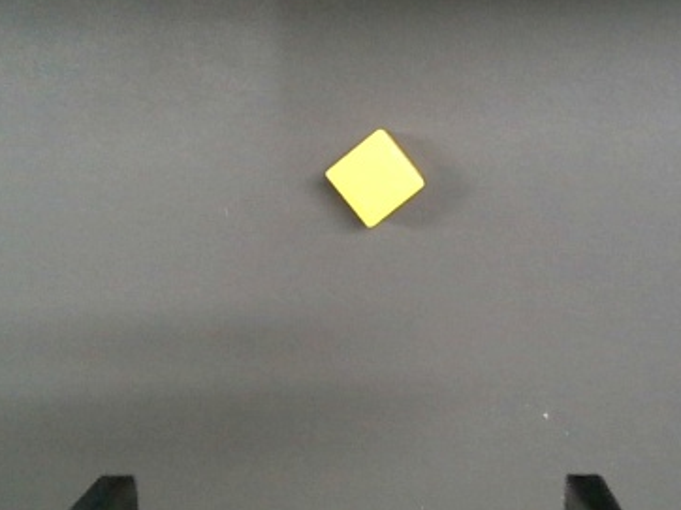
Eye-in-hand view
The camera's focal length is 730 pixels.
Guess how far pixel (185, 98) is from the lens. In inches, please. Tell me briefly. Estimated at 22.0 inches.
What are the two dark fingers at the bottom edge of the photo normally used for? Gripping and picking up objects
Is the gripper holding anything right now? No, the gripper isn't holding anything.
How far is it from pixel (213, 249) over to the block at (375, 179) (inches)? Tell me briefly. Approximately 5.9 inches.
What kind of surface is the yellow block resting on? A plain grey surface
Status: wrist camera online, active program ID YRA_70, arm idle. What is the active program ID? YRA_70
